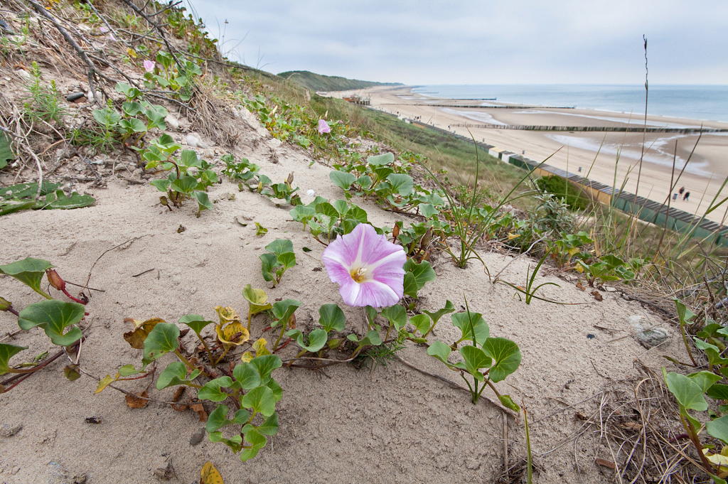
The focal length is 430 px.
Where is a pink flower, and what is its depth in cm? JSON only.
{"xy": [366, 268], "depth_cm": 24.4}
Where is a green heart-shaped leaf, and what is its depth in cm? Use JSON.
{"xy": [54, 320], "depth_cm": 23.4}
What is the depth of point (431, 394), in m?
0.241
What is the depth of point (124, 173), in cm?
28.6
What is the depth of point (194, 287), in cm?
25.0
